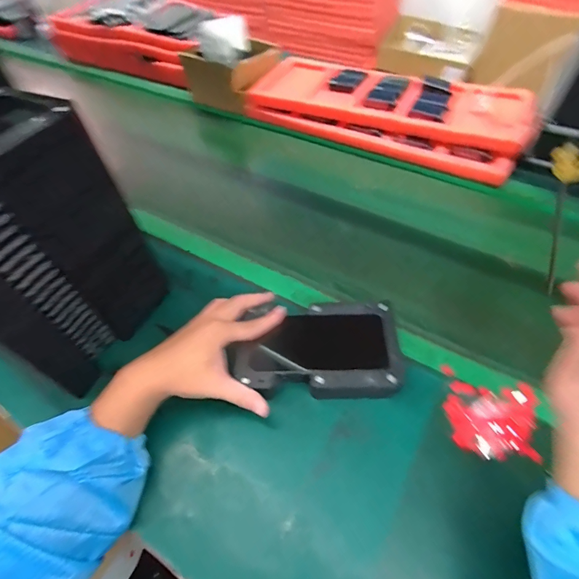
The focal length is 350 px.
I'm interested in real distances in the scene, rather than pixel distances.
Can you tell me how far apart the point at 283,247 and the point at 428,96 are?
1.505ft

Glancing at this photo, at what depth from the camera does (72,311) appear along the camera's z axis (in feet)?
1.293

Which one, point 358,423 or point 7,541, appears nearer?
point 7,541

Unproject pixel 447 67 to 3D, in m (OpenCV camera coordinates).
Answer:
(0.631, -0.886, 1.410)

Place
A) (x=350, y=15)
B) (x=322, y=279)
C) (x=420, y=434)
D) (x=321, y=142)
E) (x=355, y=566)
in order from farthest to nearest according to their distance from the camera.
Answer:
(x=350, y=15) > (x=321, y=142) > (x=322, y=279) > (x=420, y=434) > (x=355, y=566)

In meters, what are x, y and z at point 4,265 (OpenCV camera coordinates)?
(-0.251, -0.021, 0.311)

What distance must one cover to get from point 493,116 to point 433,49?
4.571 feet

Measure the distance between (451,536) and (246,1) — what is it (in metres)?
2.401

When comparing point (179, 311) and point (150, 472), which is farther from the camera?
point (179, 311)

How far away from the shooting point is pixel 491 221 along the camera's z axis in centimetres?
60.0

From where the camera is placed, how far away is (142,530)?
13.32 inches

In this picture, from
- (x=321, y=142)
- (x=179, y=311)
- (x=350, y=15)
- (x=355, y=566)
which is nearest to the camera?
(x=355, y=566)

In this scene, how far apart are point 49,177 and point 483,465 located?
19.60 inches

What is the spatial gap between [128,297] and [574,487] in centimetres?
47.0

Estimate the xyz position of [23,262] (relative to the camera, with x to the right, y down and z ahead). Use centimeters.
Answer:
(-24.6, -2.5, 32.7)

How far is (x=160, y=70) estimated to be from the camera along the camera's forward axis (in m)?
0.951

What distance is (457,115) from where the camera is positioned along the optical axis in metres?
0.727

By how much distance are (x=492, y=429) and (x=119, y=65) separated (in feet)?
3.897

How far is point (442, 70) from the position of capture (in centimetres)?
141.7

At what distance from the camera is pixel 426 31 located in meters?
1.742

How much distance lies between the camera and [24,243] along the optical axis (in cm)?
32.2

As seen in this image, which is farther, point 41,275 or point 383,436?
point 383,436

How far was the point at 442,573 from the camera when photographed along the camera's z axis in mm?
320
